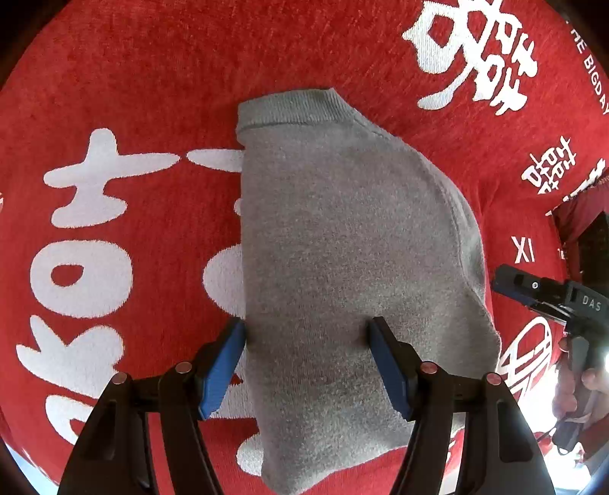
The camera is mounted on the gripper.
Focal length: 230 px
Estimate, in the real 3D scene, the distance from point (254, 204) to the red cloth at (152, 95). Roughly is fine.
approximately 0.14 m
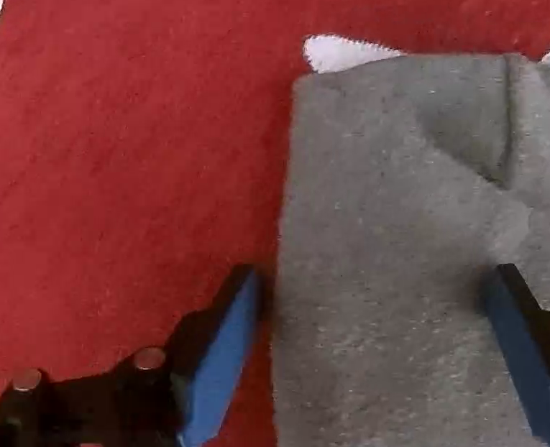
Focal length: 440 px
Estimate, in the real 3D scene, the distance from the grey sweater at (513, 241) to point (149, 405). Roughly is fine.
approximately 0.11 m
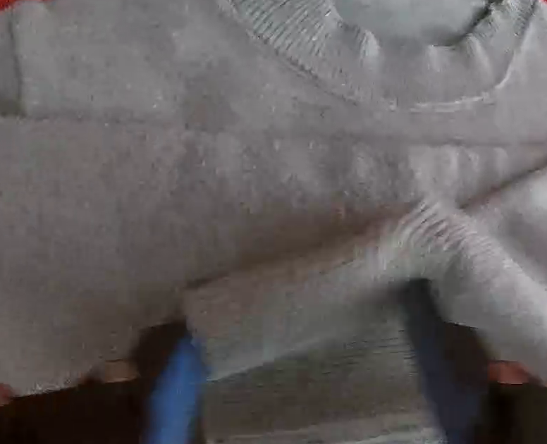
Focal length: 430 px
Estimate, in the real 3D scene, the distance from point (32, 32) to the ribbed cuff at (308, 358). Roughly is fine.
approximately 0.16 m
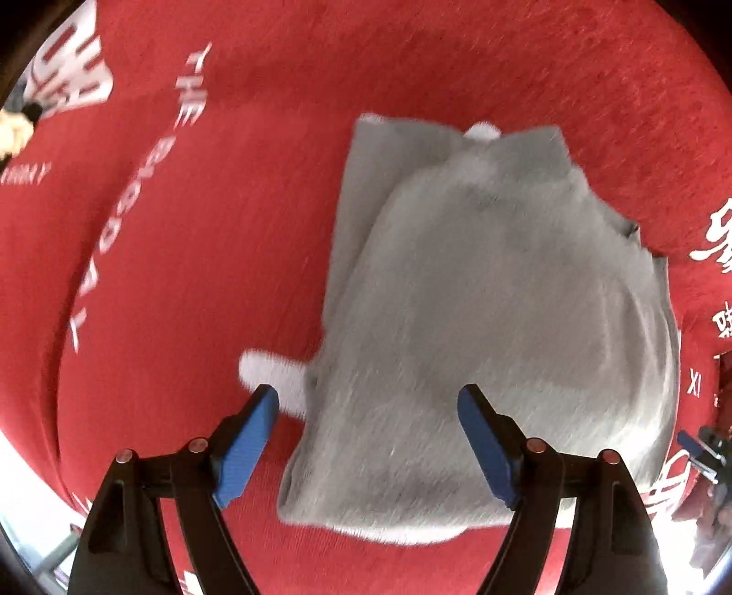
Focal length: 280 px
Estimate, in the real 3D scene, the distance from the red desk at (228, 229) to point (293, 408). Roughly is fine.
approximately 0.13 m
